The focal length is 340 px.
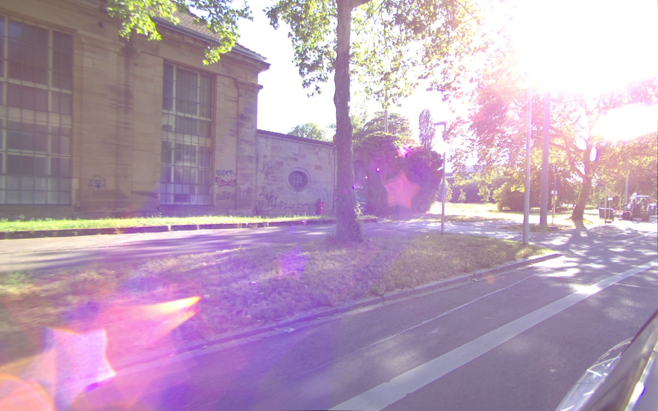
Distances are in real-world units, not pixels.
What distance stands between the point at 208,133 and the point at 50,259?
10.7 m

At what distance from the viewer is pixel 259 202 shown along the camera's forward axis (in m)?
18.4

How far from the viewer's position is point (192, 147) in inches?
633

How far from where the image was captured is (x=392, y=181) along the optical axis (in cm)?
2578

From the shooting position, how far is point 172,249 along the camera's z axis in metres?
8.64

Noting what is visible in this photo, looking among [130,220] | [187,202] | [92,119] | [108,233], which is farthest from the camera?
[187,202]

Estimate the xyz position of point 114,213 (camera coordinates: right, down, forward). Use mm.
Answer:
(-8312, 459, 13466)

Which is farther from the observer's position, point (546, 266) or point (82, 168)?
point (82, 168)

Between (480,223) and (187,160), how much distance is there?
56.3 feet

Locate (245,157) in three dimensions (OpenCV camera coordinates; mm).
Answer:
(-4062, -2200, 17544)

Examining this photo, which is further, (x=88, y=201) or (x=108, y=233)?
(x=88, y=201)

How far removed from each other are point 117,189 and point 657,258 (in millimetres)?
18935

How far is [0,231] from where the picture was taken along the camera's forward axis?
29.4 ft

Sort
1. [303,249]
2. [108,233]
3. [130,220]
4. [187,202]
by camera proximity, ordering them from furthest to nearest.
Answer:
[187,202], [130,220], [108,233], [303,249]

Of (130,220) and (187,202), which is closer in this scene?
(130,220)

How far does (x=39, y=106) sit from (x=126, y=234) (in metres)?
5.97

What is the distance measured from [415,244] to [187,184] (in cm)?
1122

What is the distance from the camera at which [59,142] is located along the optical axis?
1252 centimetres

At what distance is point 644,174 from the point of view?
5925 cm

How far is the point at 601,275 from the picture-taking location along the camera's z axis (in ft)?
25.0

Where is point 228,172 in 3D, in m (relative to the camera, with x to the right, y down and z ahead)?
(-4.80, -1.38, 17.00)

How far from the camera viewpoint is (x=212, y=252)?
26.2 ft

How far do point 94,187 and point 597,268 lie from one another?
16.4 m
